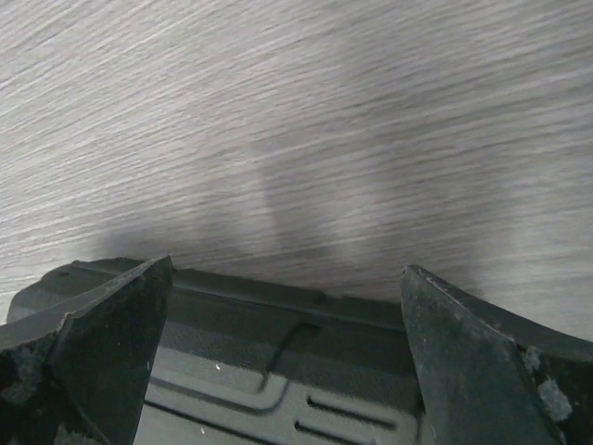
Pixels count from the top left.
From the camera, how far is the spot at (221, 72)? The camera is separated from the spot at (221, 72) by 20 cm.
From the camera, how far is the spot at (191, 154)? The camera is separated from the spot at (191, 154) by 22 cm.
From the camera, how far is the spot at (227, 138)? The camera is separated from the spot at (227, 138) by 21 cm.
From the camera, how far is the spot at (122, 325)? The camera is separated from the spot at (122, 325) by 11 cm.
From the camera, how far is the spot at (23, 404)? The camera is separated from the spot at (23, 404) by 7 cm.
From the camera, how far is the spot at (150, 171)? The camera is separated from the spot at (150, 171) by 23 cm.
